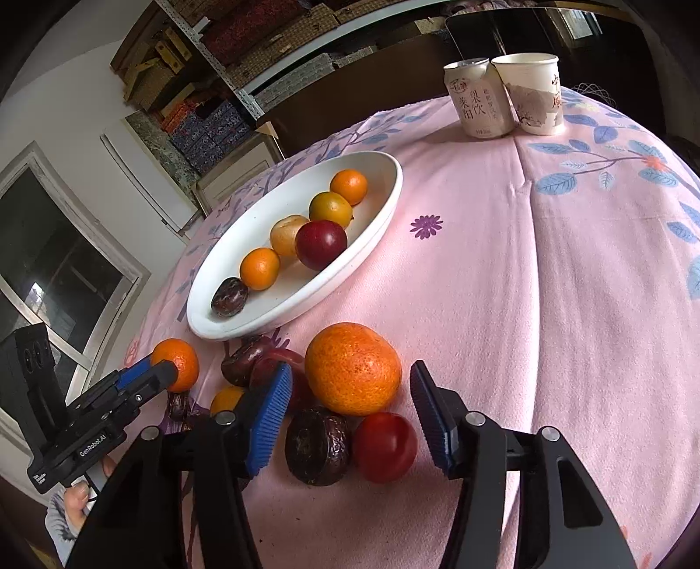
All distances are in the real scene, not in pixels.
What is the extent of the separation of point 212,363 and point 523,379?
9.79 inches

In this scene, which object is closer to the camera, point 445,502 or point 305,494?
point 445,502

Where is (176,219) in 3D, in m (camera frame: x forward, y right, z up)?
(1.255, -1.004, 0.454)

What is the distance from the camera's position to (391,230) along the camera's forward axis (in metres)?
0.208

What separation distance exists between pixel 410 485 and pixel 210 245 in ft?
1.680

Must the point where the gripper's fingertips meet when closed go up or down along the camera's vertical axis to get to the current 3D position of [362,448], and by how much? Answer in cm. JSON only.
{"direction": "down", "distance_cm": 2.5}

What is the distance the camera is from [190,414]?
202mm

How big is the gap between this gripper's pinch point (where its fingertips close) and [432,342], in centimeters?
4.4

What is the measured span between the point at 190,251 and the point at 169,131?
1305 millimetres

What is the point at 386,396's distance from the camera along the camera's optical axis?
0.110m

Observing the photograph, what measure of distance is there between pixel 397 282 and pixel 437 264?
29 mm

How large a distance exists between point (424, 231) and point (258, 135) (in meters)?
1.167

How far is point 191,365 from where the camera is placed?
0.180 m

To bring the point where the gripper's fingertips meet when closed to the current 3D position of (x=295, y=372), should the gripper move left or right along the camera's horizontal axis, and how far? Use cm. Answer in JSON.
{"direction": "left", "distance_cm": 3.1}

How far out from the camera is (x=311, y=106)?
0.925 metres

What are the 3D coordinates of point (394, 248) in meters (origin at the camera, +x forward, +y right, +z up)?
(0.195, 0.031, 0.037)

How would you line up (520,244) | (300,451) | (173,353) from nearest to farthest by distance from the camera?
1. (300,451)
2. (520,244)
3. (173,353)

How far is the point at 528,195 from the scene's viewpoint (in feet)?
0.515

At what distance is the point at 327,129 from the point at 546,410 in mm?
1205

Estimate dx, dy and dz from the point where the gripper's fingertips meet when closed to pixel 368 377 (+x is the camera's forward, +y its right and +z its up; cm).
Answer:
(-2.2, 0.6, 0.4)

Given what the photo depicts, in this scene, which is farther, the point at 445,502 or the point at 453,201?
the point at 453,201

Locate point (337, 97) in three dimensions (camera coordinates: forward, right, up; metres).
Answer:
(0.876, -0.062, 0.820)

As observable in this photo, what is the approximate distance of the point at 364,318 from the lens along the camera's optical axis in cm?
17.2

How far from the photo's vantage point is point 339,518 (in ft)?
0.327

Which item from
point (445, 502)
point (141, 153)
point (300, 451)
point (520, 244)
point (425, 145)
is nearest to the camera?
point (445, 502)

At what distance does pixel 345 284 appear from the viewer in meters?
0.198

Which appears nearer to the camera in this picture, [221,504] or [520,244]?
[221,504]
